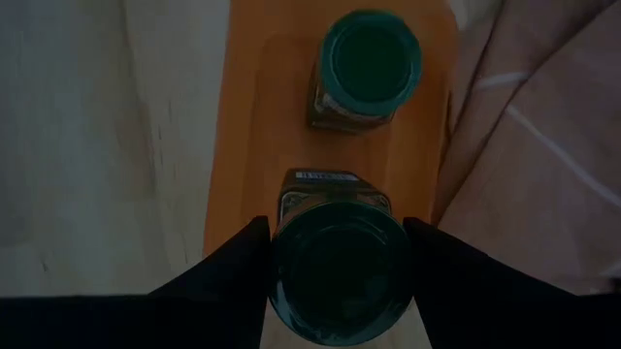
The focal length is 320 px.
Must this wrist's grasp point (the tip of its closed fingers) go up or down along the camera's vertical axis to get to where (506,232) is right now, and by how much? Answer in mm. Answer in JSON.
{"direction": "down", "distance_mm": 24}

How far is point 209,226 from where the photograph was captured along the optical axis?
0.240m

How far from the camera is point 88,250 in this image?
234 millimetres

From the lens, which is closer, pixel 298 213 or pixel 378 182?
pixel 298 213

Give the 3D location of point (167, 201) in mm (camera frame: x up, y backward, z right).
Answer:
(-19, -236, -110)

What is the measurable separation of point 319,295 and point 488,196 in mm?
197

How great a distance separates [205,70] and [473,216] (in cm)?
22.9

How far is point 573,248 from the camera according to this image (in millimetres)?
244

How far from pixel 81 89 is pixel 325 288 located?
0.781 feet

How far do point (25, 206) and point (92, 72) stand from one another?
11.0cm

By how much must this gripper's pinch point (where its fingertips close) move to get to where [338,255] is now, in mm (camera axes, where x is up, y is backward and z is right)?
(-5, 15, -3)

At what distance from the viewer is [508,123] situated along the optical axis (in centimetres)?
23.9

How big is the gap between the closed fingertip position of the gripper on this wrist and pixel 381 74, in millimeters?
74

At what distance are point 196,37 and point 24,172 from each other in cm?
15.9

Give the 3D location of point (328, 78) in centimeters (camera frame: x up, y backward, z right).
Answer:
(4.3, -14.0, 0.7)

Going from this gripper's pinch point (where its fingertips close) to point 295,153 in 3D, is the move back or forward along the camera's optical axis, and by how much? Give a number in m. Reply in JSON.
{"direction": "forward", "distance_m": 0.132}

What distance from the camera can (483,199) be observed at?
0.240 m

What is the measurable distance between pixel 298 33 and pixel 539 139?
200 millimetres

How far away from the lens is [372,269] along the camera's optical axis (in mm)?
95

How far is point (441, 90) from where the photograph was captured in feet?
0.800

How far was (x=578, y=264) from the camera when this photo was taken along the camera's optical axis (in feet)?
0.798

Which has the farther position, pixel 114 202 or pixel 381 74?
pixel 114 202

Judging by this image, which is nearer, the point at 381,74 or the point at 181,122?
the point at 381,74

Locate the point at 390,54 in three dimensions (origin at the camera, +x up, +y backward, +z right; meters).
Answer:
(0.054, -0.140, 0.034)

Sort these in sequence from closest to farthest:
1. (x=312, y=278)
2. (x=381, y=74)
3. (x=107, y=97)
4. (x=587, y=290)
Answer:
(x=312, y=278) → (x=381, y=74) → (x=107, y=97) → (x=587, y=290)

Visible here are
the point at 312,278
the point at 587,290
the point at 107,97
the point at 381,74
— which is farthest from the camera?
the point at 587,290

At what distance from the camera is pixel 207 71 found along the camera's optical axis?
0.234 meters
